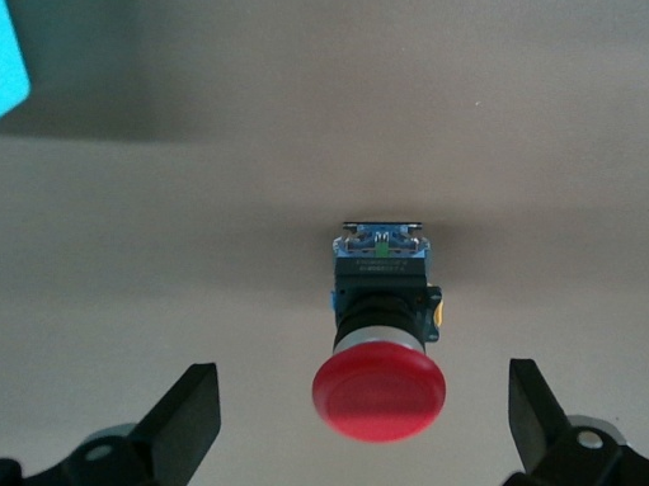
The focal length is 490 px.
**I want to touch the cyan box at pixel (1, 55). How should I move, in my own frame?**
left by 4.5 inches / up by 4.1 inches / back by 0.1 inches

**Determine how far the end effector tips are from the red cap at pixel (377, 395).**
0.5 inches

